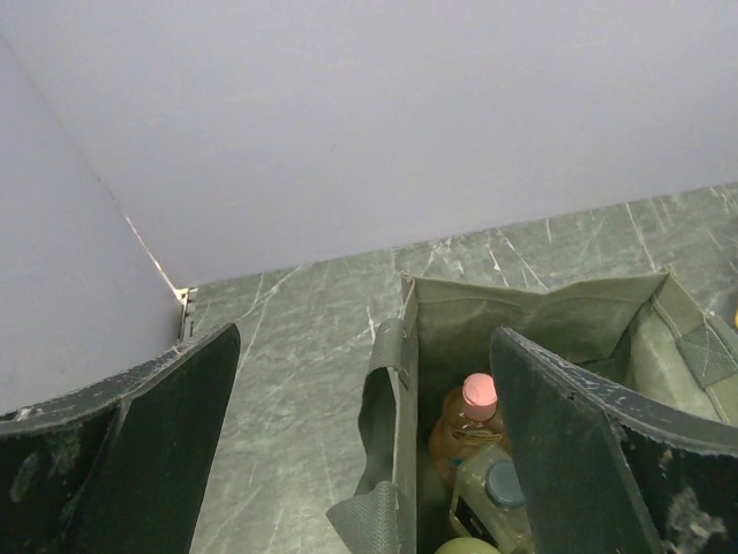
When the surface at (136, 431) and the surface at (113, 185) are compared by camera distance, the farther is the surface at (113, 185).
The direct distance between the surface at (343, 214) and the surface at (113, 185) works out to 331 millimeters.
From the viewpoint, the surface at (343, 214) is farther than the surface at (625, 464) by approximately 654 millimeters.
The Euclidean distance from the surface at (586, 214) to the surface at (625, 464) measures 819 millimeters.
